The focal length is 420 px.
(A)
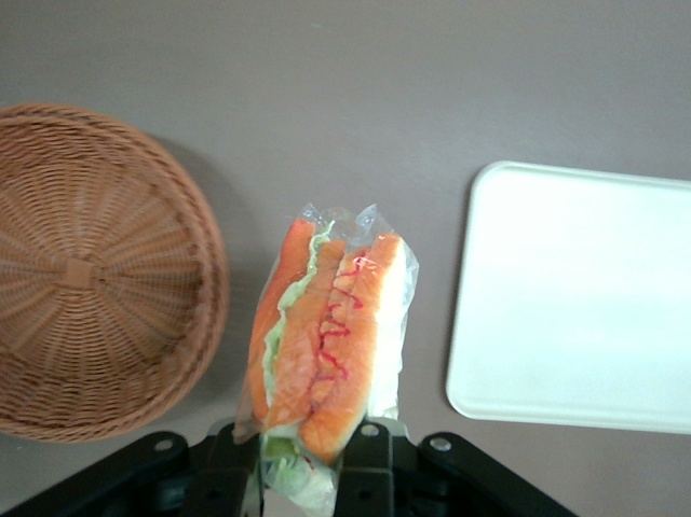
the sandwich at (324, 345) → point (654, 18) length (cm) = 49.4
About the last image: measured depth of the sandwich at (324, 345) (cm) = 12.6
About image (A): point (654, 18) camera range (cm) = 40.9
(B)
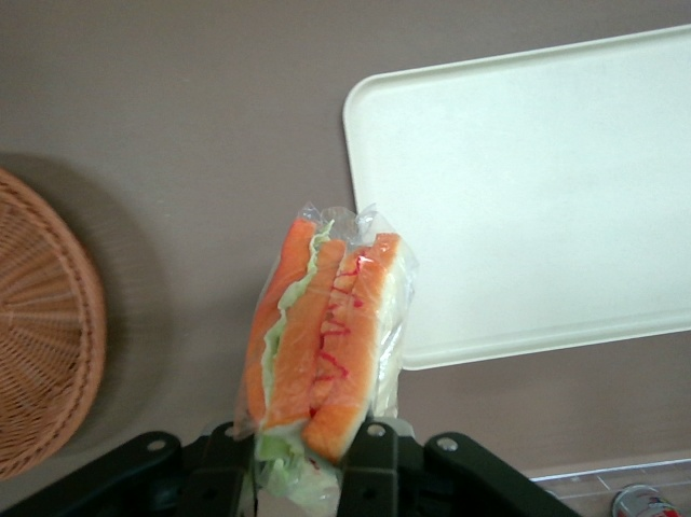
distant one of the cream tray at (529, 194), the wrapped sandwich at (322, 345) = cream tray
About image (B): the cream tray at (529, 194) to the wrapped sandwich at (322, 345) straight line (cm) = 31.5
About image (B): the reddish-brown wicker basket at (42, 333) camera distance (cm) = 38.2
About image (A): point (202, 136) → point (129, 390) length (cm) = 25.3
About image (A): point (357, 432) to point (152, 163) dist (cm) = 30.7
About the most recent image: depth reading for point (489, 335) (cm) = 39.4
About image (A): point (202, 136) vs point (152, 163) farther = point (202, 136)
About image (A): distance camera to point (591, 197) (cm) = 42.4
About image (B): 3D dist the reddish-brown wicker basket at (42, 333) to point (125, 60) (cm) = 25.9
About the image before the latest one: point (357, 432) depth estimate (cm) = 11.6
